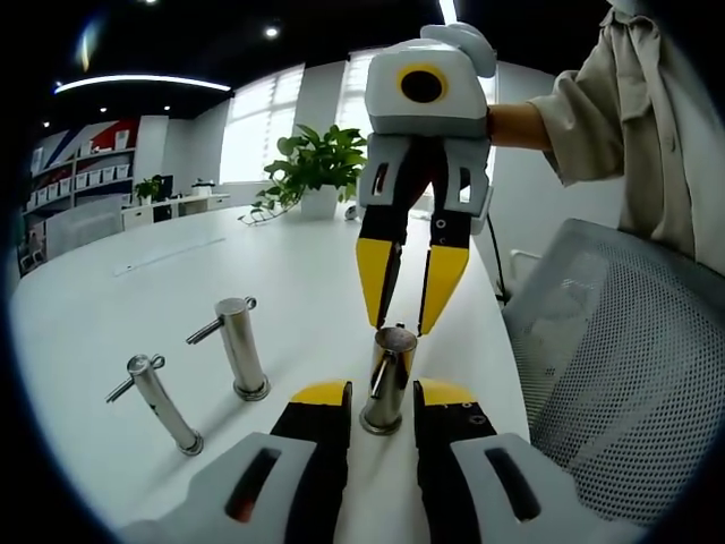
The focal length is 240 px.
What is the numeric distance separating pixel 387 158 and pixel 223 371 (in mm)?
189

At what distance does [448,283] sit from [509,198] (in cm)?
234.8

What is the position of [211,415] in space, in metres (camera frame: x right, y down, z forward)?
(-0.102, 0.085, 0.102)

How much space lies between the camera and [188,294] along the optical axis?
22.8 cm

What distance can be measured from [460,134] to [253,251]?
0.411 metres

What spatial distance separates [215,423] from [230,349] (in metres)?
0.050

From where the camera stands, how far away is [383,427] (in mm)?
119

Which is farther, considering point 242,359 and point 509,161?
point 509,161

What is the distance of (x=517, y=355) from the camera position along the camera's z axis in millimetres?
223

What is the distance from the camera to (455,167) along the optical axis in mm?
129

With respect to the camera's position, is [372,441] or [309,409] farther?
[372,441]

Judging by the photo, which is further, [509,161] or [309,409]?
[509,161]

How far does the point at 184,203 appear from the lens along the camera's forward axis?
8.459 feet

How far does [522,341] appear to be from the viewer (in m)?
0.228

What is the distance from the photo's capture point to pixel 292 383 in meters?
0.147

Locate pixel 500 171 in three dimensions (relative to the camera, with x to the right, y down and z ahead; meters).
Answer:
(1.179, -1.009, 1.941)

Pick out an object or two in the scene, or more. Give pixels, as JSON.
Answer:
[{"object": "grey mesh chair", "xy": [613, 364]}]

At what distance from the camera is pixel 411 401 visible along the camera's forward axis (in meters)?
0.145
